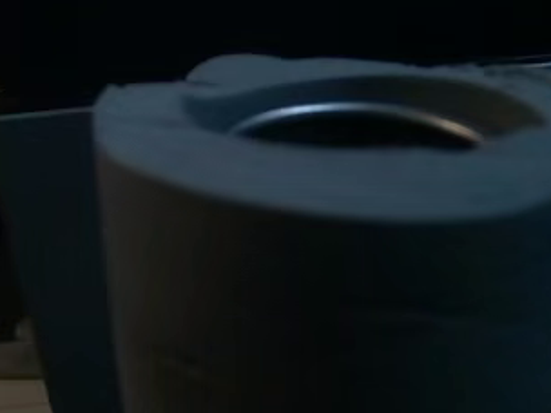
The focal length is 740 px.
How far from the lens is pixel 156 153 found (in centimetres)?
6.4

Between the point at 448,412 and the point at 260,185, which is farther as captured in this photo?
the point at 448,412

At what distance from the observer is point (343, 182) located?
0.062 meters

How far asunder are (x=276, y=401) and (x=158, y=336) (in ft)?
0.044

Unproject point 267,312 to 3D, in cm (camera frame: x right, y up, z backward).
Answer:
(-0.1, -1.0, -6.7)

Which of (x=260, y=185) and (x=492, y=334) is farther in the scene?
(x=492, y=334)

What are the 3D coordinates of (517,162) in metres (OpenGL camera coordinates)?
(0.026, 0.005, -0.080)

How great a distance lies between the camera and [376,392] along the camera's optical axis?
76 millimetres

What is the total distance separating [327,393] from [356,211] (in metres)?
0.022

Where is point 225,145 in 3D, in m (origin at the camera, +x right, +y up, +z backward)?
(-0.005, 0.005, -0.065)

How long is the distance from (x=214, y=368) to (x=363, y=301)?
16mm

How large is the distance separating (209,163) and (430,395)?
3.7 cm

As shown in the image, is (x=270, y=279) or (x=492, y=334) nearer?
(x=270, y=279)

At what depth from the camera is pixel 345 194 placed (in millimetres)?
62

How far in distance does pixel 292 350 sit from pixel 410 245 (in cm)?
1.5

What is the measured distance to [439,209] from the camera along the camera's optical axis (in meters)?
0.073

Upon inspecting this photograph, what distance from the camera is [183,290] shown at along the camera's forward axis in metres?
0.069

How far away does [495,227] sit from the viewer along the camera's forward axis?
77 millimetres

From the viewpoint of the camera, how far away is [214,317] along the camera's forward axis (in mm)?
69

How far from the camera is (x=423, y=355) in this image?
0.077m
